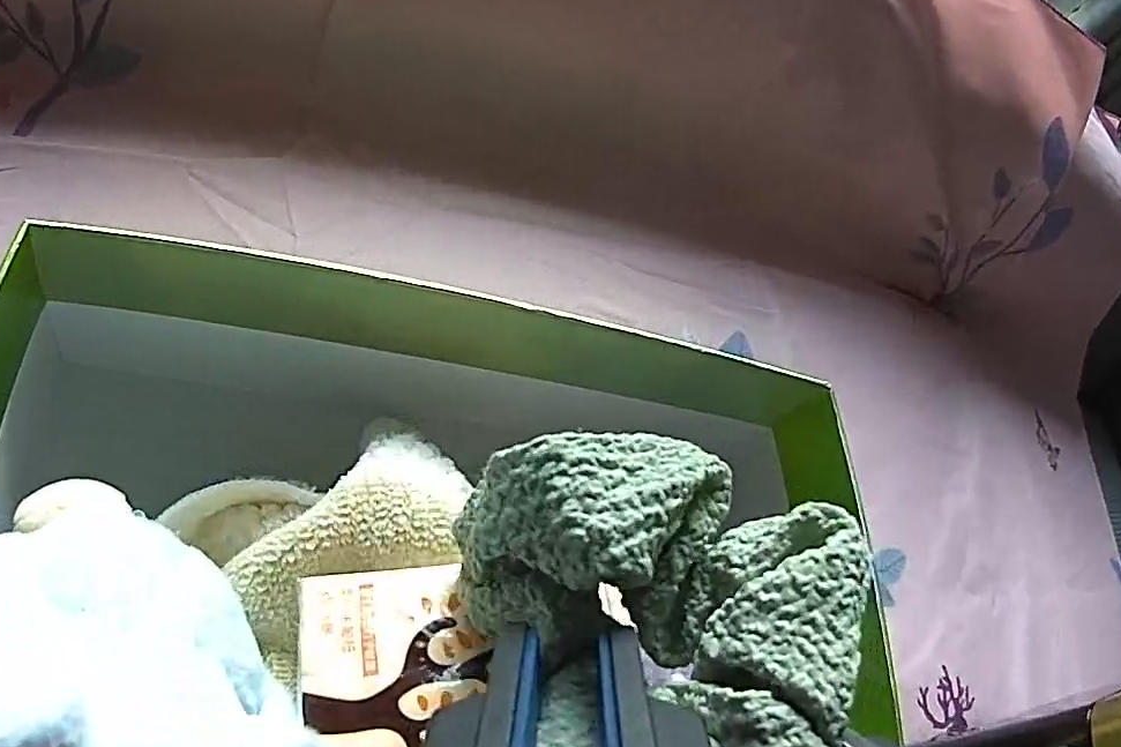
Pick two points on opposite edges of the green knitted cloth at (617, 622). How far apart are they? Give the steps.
Actual size: about 7.0 cm
Opposite edges: (470, 616), (858, 633)
Apparent size = sqrt((858 - 470)^2 + (633 - 616)^2) = 388 px
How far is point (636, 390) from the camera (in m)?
0.242
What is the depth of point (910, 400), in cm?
41.3
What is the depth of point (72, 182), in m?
0.214
